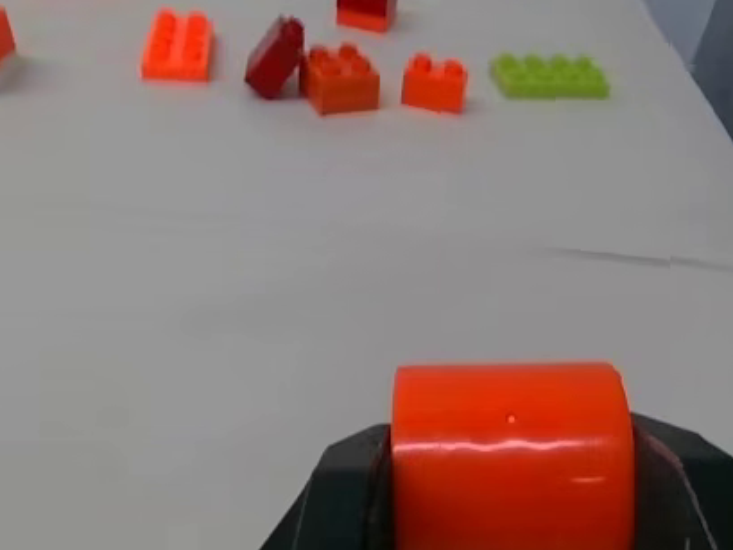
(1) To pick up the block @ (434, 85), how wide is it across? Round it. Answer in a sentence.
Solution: The width of the block @ (434, 85) is 3 centimetres.
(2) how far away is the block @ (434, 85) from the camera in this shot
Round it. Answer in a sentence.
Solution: The block @ (434, 85) sits 37 centimetres from the camera.
